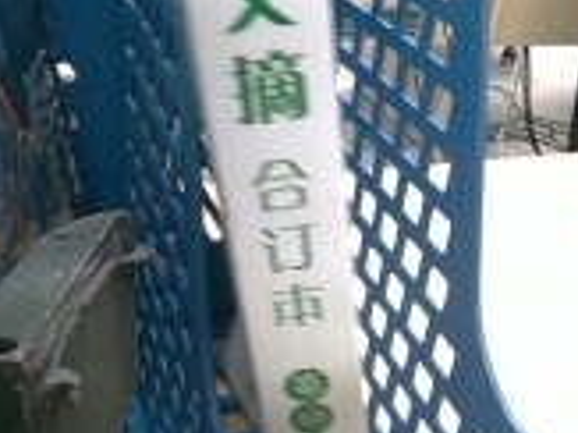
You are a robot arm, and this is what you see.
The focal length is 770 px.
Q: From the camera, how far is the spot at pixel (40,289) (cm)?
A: Around 8.0 centimetres.
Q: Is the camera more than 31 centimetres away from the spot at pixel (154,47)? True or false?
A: False.
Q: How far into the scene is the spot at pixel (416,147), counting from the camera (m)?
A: Around 0.273 metres.
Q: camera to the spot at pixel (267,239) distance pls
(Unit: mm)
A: Around 104 millimetres.
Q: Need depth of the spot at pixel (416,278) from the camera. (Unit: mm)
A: Around 261 millimetres.
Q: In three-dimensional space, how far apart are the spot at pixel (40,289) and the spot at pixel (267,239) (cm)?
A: Around 3.4 centimetres.
